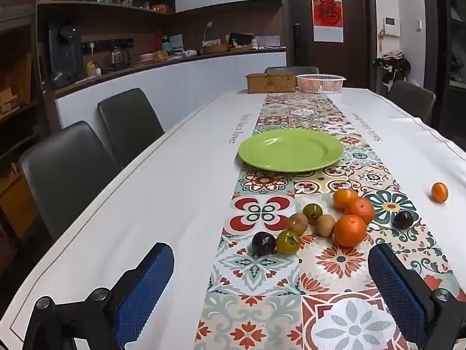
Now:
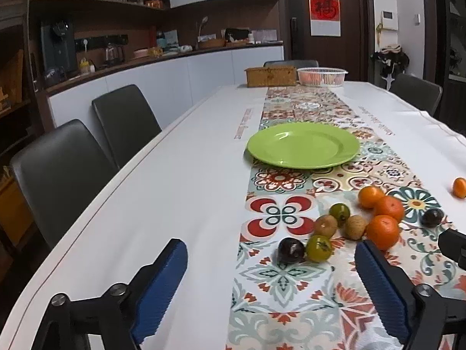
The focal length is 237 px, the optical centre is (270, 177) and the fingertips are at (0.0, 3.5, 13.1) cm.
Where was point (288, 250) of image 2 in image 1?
[260, 242]
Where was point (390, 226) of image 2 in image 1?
[356, 225]
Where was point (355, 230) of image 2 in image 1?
[324, 228]
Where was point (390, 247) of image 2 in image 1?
[356, 244]
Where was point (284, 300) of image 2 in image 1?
[253, 285]
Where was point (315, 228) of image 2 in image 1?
[287, 225]
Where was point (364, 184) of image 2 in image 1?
[342, 187]
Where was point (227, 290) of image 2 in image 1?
[206, 275]
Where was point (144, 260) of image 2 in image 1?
[131, 263]
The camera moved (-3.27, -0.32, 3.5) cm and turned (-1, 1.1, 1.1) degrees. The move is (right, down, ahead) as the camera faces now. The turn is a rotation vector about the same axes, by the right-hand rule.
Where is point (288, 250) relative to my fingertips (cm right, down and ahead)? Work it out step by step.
Match in image 1: (260, 242)
Lens distortion: small
With the camera's turn undone = (260, 242) rotated by (1, -1.1, -1.1) degrees = (257, 238)
Disparity in x = 257 - 288 = -31 px
Pixels from centre = 257 - 270 = -13 px
Depth = (focal length * move right - pixels from centre * move ahead) / disparity = (237 * (-3.27) - (-13) * 3.5) / (-31) = (-774.99 - (-45.5)) / (-31) = -729.49 / (-31) = 23.5 cm
Right of the camera ≈ 1.8 cm
Down from the camera ≈ 7.5 cm
From the fingertips = (right, down, depth) - fingertips = (1.8, 7.5, 23.5) - (0.0, 3.5, 13.1) = (1.8, 4.0, 10.4) cm
Between the fingers? no
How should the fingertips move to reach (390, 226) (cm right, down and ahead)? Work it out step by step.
Match in image 1: (356, 225)
Lens distortion: too large to triangulate
Depth ≈ 22.4 cm
Right of the camera ≈ 12.7 cm
Down from the camera ≈ 5.2 cm
From the fingertips = (right, down, depth) - fingertips = (12.7, 5.2, 22.4) - (0.0, 3.5, 13.1) = (12.7, 1.7, 9.3) cm
Between the fingers? no
